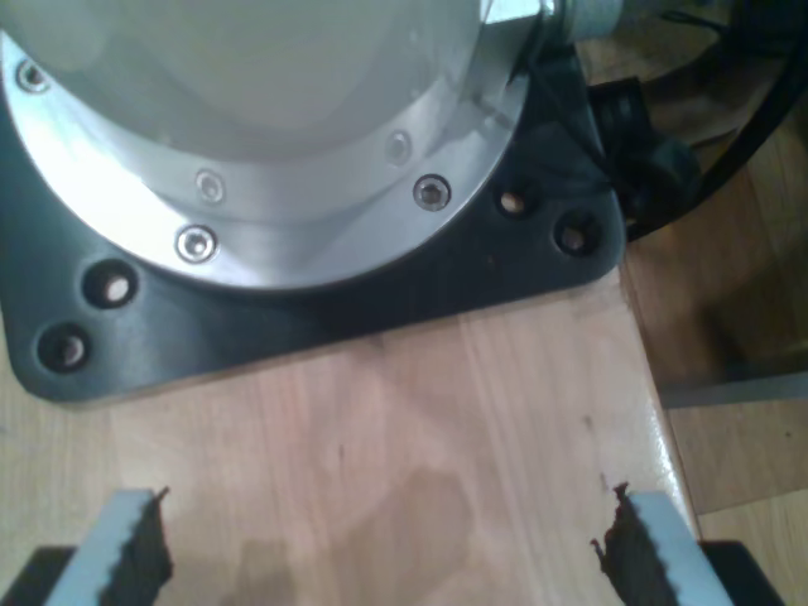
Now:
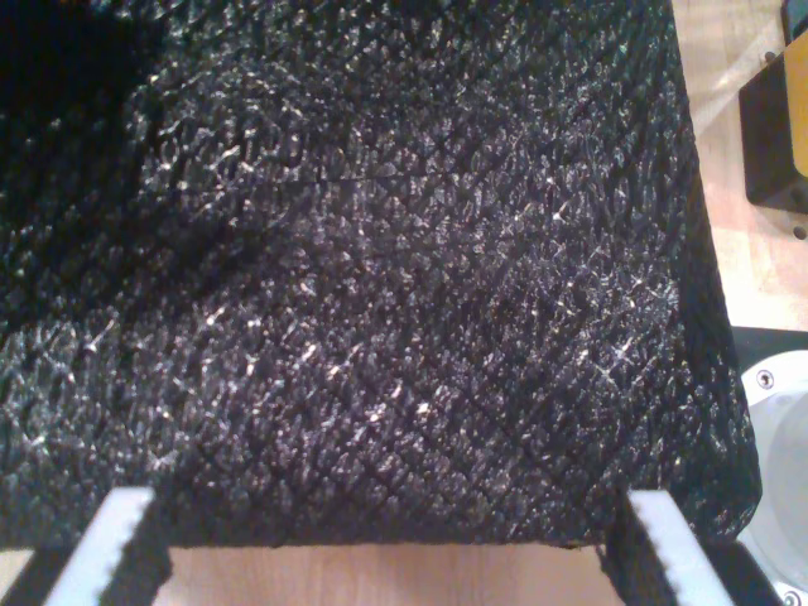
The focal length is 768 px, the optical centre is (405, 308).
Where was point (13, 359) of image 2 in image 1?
out of view
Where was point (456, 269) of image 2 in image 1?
out of view
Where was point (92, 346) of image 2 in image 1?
out of view
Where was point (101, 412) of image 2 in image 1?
out of view
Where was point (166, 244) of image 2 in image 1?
out of view
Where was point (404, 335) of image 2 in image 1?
out of view
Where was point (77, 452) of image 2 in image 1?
out of view
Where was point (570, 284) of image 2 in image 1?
out of view
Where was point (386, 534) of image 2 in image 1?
out of view
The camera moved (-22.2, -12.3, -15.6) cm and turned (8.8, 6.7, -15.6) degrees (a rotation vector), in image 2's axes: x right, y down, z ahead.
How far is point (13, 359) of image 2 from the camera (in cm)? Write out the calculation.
In image 1: out of view, so can't triangulate
Depth ≈ 20.3 cm
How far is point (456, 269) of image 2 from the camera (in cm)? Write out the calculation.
In image 1: out of view, so can't triangulate
Depth ≈ 24.0 cm
